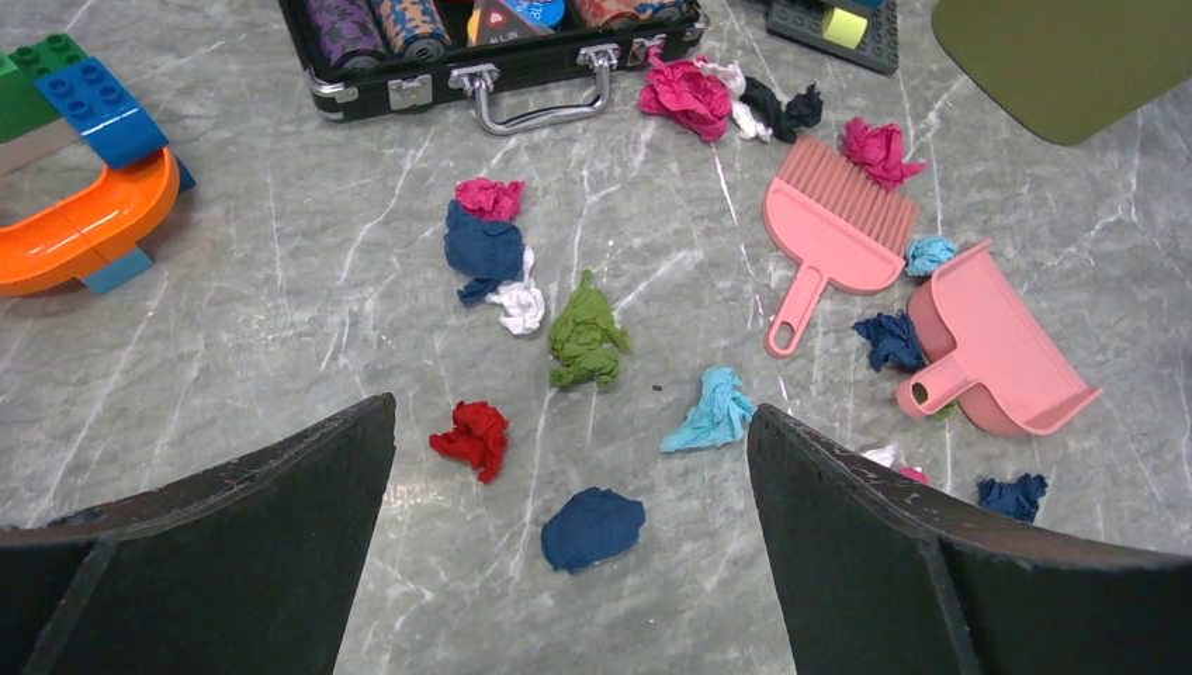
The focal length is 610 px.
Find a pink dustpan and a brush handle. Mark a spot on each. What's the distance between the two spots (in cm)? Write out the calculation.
Pink dustpan: pixel (1004, 357), depth ≈ 46.7 cm
Brush handle: pixel (792, 317), depth ≈ 43.3 cm
Offset in the image plane ≈ 18.0 cm
Depth offset = 46.7 − 43.3 = 3.4 cm
Total distance = √(offset in the image plane² + depth offset²) = √(18.0² + 3.4²) = 18.3 cm
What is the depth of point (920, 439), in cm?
42.5
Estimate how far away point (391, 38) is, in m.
0.397
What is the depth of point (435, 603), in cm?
32.1
